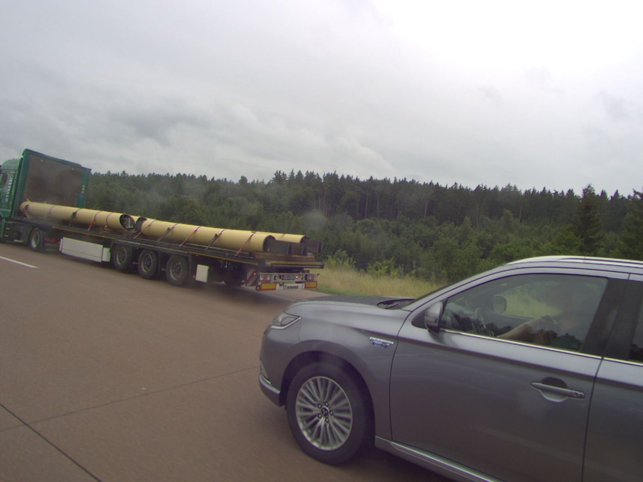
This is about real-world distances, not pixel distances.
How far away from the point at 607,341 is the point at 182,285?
1092cm

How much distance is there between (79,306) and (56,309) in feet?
1.61

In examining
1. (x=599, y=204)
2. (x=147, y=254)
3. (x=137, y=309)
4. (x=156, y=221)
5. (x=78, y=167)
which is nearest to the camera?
(x=137, y=309)

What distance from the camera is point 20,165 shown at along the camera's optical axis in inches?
682

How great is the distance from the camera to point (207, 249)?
34.0 feet

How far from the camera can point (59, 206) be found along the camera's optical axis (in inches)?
611

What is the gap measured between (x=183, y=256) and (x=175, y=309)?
10.4ft

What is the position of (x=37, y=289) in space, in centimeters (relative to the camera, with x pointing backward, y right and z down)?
(-827, -566, 95)

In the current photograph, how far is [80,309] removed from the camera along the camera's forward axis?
267 inches

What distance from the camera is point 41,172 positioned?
54.2 feet

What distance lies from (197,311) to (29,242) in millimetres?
12487

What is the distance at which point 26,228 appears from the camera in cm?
1653

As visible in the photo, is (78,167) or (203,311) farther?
(78,167)

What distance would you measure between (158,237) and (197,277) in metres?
2.44

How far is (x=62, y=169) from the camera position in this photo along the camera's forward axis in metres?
17.1

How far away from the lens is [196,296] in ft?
32.1

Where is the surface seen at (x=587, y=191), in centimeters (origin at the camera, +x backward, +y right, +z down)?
(-3960, 2759, -489)

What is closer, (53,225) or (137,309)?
(137,309)

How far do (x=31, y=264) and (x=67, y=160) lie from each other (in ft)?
21.9

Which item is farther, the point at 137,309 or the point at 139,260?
the point at 139,260

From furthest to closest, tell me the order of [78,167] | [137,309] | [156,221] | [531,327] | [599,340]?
1. [78,167]
2. [156,221]
3. [137,309]
4. [531,327]
5. [599,340]

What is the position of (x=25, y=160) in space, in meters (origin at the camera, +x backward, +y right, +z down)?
(-17.16, -12.09, -3.14)

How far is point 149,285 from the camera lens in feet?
34.8
